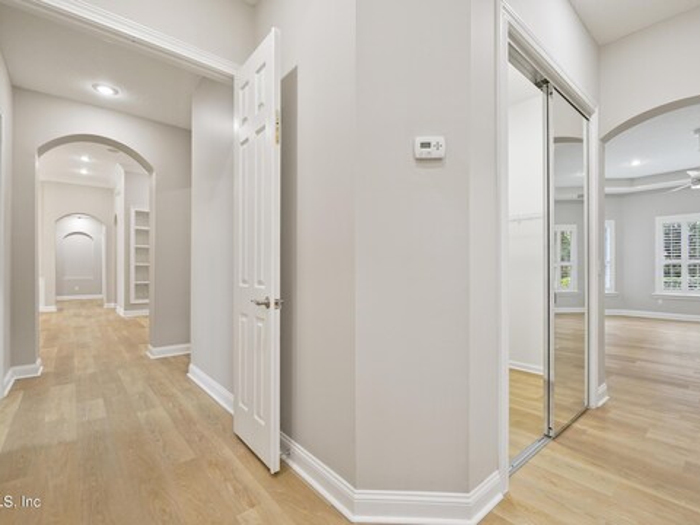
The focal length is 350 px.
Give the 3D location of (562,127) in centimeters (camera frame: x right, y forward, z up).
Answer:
(165, 258, 105)

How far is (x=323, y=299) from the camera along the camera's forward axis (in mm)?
1818

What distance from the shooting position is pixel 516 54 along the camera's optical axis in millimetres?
2084

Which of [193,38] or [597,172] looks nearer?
[193,38]

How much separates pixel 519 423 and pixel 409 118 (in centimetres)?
231

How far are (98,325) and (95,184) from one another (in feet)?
16.4

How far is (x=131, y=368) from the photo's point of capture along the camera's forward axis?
13.2ft

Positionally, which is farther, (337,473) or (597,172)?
(597,172)

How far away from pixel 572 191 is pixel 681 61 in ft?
4.40

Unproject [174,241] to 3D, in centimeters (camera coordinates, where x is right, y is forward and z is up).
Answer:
(-224, 462, 28)

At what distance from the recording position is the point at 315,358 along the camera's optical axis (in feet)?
6.16

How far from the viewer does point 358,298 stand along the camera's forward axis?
1609 millimetres

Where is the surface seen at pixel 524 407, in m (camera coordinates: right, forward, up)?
(1.45, 2.76, -1.19)

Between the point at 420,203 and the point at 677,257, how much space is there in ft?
30.4

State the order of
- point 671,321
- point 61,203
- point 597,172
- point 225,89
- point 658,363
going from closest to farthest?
1. point 597,172
2. point 225,89
3. point 658,363
4. point 671,321
5. point 61,203

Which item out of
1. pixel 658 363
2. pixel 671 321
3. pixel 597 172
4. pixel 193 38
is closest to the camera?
pixel 193 38

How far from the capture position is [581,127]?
2.78 m

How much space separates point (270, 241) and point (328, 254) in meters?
0.37

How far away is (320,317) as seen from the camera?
6.04 feet

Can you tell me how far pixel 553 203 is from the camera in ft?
7.57

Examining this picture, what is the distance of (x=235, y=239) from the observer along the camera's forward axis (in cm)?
240

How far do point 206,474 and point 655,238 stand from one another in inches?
392

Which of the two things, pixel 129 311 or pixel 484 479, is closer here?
pixel 484 479
